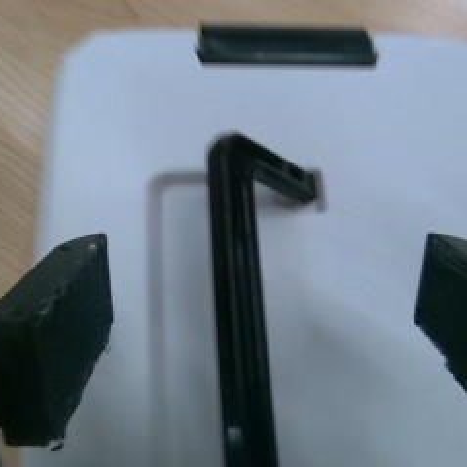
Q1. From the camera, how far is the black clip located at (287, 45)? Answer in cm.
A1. 18.5 cm

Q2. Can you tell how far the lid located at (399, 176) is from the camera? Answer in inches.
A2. 6.9 in

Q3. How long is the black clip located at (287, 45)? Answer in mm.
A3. 79 mm

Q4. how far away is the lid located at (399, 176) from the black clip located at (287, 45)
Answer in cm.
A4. 7.5 cm

